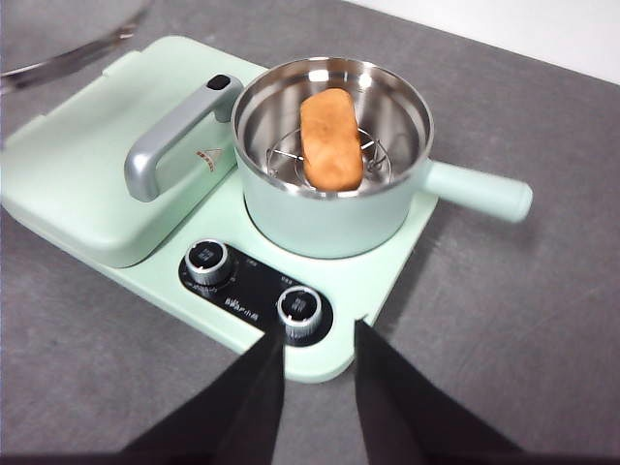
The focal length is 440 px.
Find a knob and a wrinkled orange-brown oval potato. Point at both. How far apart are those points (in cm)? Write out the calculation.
Knob: at (300, 300), depth ≈ 32.4 cm
Wrinkled orange-brown oval potato: at (330, 136), depth ≈ 33.9 cm
Difference in the image plane ≈ 12.8 cm
Depth difference = 33.9 − 32.4 = 1.5 cm
Distance = √(difference in the image plane² + depth difference²) = √(12.8² + 1.5²) = 12.9 cm
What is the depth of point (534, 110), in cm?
56.5
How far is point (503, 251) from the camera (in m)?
0.441
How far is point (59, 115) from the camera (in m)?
0.408
